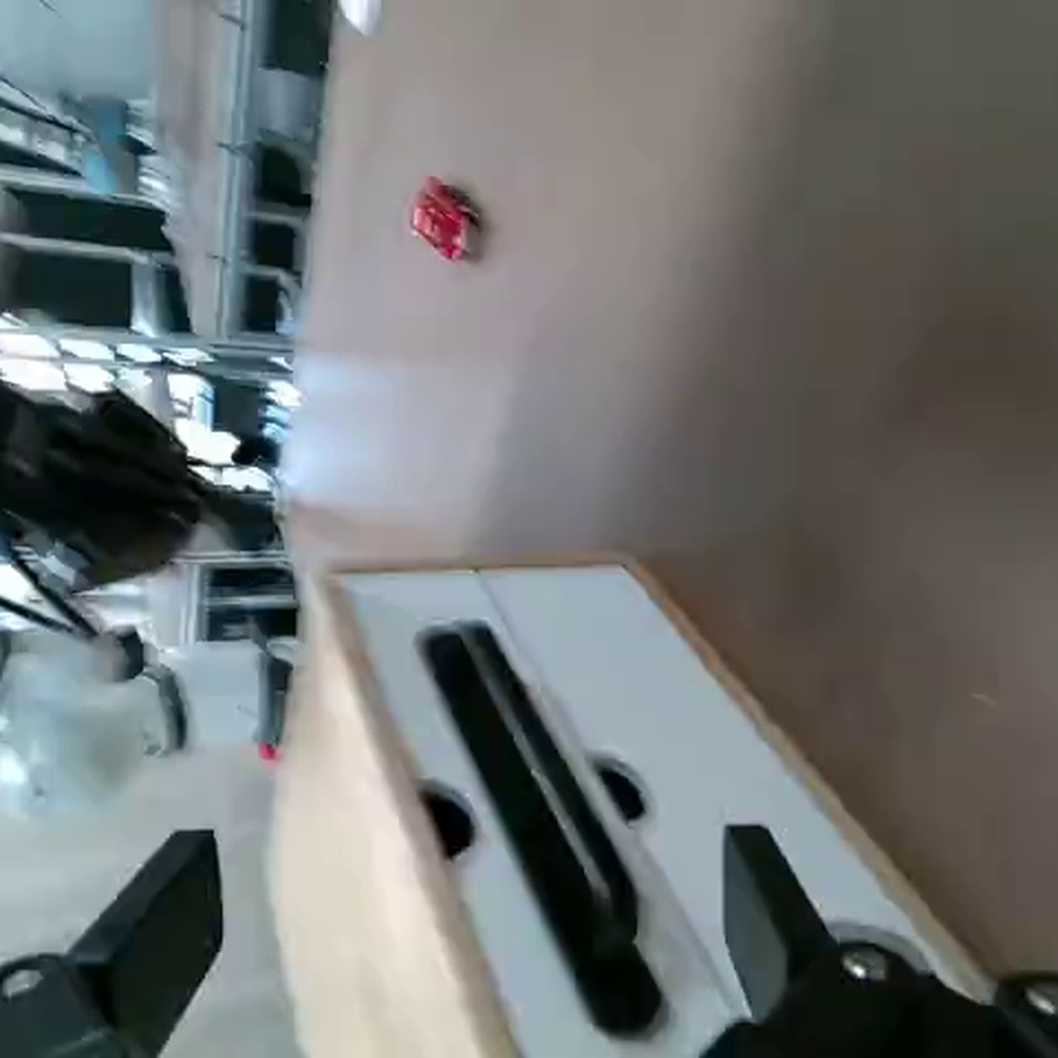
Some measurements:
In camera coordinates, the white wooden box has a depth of 40.1 cm.
